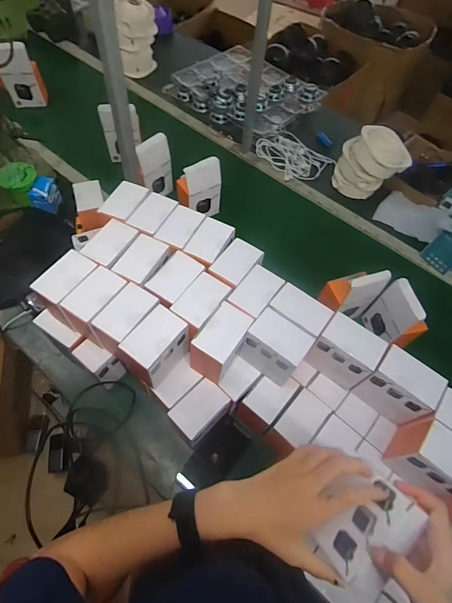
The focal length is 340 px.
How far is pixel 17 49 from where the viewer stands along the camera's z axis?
1081 millimetres

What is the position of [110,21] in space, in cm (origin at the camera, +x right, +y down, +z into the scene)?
(-17.9, -43.4, 52.9)

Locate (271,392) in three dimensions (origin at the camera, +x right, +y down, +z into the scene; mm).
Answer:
(83, 167, 626)

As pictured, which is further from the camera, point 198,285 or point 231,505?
point 198,285

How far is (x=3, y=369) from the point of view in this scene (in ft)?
4.050

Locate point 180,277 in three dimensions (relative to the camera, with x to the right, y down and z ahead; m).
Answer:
(-0.082, -0.043, 0.606)

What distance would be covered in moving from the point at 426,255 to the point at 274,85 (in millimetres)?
818

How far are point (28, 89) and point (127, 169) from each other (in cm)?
74.2

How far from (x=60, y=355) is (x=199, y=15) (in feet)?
8.162

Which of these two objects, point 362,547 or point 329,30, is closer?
point 362,547

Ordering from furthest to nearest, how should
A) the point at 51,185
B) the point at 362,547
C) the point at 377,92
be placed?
the point at 377,92, the point at 51,185, the point at 362,547

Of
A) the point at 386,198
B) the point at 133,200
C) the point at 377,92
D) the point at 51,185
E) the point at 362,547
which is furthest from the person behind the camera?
the point at 377,92

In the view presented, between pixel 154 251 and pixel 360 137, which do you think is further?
pixel 360 137

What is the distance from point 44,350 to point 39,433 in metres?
0.830

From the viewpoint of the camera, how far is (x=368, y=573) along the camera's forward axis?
12.55 inches

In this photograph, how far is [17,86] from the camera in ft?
3.749

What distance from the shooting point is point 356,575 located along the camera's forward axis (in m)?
0.322

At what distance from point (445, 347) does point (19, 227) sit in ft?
4.081

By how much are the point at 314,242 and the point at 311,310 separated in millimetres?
500

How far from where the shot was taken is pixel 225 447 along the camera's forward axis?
752 mm

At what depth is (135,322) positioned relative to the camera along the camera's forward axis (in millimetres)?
555

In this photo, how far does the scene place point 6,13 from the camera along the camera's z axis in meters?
0.696

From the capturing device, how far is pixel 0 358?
48.17 inches
